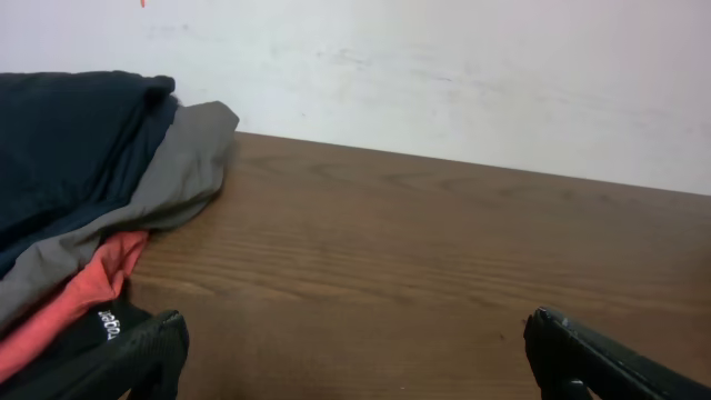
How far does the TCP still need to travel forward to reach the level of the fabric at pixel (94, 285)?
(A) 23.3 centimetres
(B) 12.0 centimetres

(B)

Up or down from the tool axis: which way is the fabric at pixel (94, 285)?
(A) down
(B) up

(A)

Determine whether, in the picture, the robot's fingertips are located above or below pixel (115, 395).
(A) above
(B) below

(A)

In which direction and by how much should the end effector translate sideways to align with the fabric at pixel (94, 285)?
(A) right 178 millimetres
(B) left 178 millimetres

(B)

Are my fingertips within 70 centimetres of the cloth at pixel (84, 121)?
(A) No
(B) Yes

(B)

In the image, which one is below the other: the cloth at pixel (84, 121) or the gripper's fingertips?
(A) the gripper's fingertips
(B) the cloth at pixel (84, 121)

(A)

